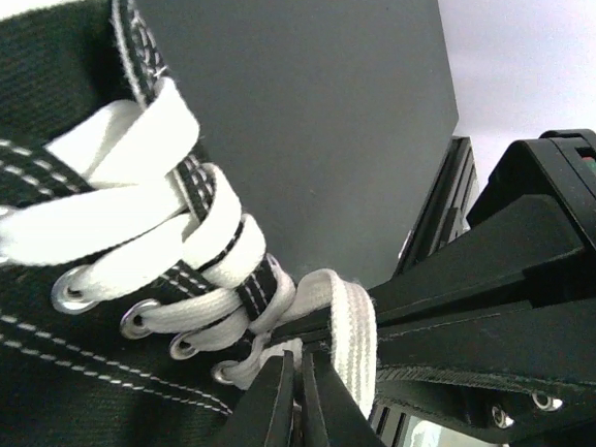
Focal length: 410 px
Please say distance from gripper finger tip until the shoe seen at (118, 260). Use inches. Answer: Distance is 2.0 in.
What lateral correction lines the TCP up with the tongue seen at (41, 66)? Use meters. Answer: From here, 0.038 m left.
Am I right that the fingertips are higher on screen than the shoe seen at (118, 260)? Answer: No.
